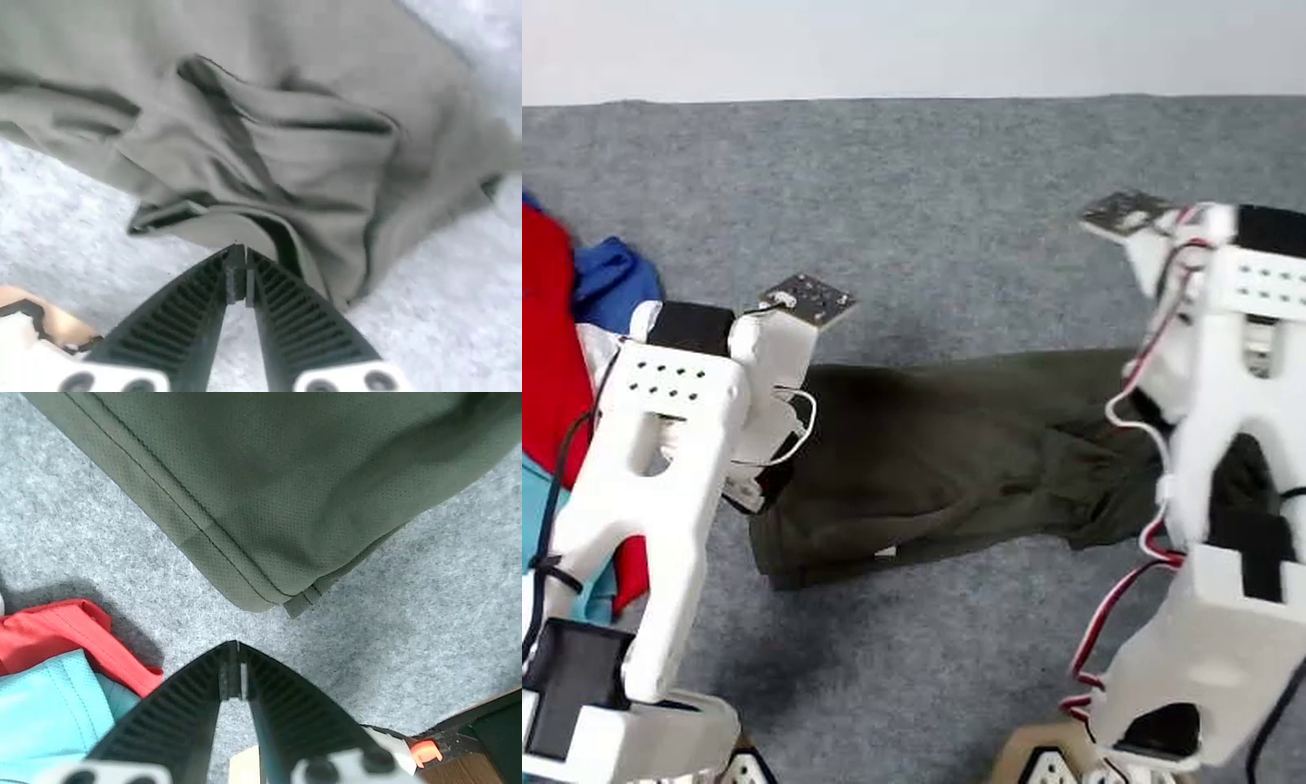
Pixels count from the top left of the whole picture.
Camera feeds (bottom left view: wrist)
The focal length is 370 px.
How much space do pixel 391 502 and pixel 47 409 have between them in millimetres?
141

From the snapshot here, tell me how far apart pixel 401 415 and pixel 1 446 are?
15.9 centimetres

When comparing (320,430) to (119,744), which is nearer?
(119,744)

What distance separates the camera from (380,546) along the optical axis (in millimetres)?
180

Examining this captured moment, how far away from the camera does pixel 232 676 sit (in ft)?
0.369

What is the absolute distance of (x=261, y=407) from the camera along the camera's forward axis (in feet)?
0.467

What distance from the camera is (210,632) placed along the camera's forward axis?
0.199 m

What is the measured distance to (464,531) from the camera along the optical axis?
0.179 metres

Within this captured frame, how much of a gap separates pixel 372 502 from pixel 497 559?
80mm

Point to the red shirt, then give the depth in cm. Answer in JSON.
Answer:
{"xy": [49, 629], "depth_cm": 17.7}

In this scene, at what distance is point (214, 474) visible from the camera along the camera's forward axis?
0.155 m

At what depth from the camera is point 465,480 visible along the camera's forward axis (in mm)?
160

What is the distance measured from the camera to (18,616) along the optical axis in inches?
6.77

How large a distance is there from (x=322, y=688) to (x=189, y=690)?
0.139m

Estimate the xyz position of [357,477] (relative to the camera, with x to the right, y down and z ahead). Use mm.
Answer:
(42, -47, 157)

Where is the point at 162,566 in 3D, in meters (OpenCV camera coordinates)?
(-0.047, -0.011, 0.178)

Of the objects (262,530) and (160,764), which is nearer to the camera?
(160,764)

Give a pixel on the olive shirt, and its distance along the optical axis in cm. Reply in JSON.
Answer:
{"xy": [310, 482], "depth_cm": 15.8}
